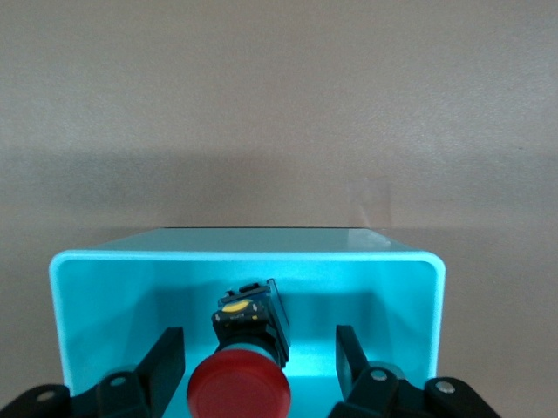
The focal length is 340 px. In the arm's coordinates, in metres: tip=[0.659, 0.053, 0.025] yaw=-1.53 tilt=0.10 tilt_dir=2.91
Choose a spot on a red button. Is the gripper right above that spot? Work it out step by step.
Red button: at (240, 392)
Going straight down, the gripper lands at: (260, 340)
Gap right in the picture ≈ -0.004 m
Gap up in the picture ≈ 0.004 m
Picture right, in the arm's axes = (cos(yaw), sin(yaw)) = (cos(-1.53), sin(-1.53)) = (0.041, -0.999)
Picture up, in the arm's axes = (-sin(yaw), cos(yaw)) = (0.999, 0.041)
Move = gap right × picture right + gap up × picture up = -0.004 × (0.041, -0.999) + 0.004 × (0.999, 0.041) = (0.004, 0.004) m
New position = tip + move = (0.659, 0.053) + (0.004, 0.004) = (0.663, 0.057) m
Length of the move = √(0.004² + 0.004²) = 0.006 m
Lined up (within 0.02 m)? 0.006 < 0.02, so yes
